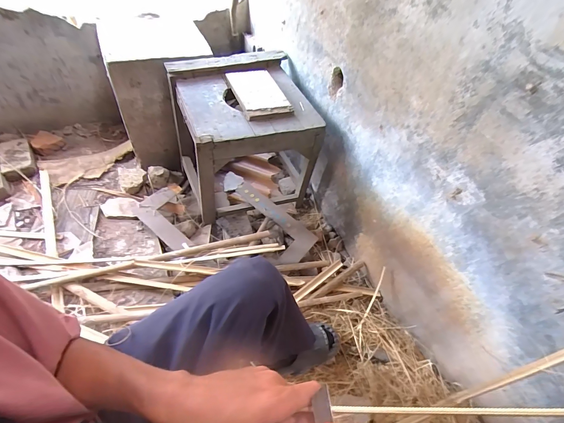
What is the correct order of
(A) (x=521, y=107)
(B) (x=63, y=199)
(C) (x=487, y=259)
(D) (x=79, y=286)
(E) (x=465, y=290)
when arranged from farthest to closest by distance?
(B) (x=63, y=199), (D) (x=79, y=286), (E) (x=465, y=290), (C) (x=487, y=259), (A) (x=521, y=107)

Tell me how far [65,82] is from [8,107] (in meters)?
0.241

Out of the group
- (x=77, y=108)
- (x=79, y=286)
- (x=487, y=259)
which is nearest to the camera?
(x=487, y=259)

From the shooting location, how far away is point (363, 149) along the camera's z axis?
94.1cm

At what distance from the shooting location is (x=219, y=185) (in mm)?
1342

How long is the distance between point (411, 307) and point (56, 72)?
5.113 feet

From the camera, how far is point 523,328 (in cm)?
64.3

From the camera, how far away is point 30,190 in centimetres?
116.7

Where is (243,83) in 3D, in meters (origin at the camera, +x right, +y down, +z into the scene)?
(-0.132, -0.442, 1.056)

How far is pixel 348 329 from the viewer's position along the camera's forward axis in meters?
0.963

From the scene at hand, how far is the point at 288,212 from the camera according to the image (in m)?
1.290

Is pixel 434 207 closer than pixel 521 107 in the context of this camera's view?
No

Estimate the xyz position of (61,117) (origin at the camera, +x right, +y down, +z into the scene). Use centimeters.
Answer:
(-94.4, -40.2, 131.1)

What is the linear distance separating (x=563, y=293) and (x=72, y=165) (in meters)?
1.587

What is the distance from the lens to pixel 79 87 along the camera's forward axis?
1.280 meters

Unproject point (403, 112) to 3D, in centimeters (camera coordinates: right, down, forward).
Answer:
(30.6, -24.7, 76.8)

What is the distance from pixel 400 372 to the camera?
2.930ft

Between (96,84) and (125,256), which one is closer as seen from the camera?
(125,256)

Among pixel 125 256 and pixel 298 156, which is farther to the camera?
pixel 298 156

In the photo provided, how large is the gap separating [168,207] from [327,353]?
0.766m

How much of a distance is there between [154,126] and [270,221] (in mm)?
578

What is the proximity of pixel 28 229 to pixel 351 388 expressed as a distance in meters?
1.181

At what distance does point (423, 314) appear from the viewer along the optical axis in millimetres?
909
